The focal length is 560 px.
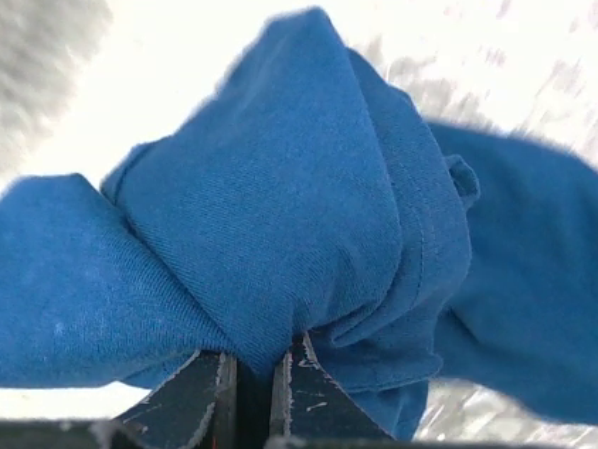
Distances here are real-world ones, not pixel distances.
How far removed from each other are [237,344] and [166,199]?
0.121 ft

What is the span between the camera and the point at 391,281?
0.142m

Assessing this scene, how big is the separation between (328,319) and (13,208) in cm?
8.0

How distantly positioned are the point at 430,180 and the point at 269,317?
0.071 meters

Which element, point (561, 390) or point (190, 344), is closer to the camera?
point (190, 344)

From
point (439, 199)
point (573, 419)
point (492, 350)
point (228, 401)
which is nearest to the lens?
point (228, 401)

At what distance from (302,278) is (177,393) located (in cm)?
4.2

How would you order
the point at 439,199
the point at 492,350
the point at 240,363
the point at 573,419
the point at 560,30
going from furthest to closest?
1. the point at 560,30
2. the point at 573,419
3. the point at 492,350
4. the point at 439,199
5. the point at 240,363

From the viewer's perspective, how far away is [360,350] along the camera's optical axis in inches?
6.02

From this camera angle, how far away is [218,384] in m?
0.094

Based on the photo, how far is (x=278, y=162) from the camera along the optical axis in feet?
0.434

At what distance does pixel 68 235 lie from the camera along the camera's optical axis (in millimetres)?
124

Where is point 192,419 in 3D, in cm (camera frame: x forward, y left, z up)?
(7.8, 1.5, -2.8)

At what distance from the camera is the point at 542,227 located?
28.4 cm

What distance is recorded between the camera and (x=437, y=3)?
1.115 feet

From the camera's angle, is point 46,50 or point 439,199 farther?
point 46,50

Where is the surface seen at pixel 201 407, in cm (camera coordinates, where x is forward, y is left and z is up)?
(8.3, 1.5, -2.8)

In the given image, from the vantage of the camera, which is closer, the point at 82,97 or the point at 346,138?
the point at 346,138

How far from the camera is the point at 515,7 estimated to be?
34.4 cm

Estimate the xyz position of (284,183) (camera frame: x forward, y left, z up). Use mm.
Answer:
(130, 3, 9)

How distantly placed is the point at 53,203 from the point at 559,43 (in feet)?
1.061

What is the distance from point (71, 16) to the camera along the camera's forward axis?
1.053 ft
